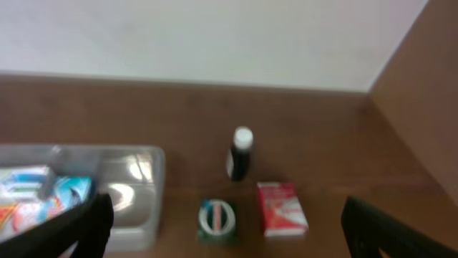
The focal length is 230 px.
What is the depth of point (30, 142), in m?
0.46
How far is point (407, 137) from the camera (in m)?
0.59
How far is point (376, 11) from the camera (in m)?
0.54
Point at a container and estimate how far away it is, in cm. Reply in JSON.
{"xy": [124, 168], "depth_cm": 38.4}
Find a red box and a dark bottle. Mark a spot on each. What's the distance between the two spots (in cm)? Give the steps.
Red box: pixel (285, 221), depth ≈ 37.2 cm
Dark bottle: pixel (237, 163), depth ≈ 41.0 cm
Difference in the image plane ≈ 11.5 cm
Depth difference = 41.0 − 37.2 = 3.8 cm
Distance = √(difference in the image plane² + depth difference²) = √(11.5² + 3.8²) = 12.1 cm
